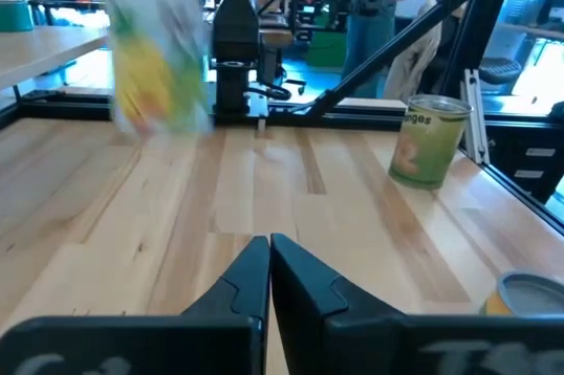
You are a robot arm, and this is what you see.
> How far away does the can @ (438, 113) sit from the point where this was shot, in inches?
14.5 in.
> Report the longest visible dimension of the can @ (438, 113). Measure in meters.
0.111 m.
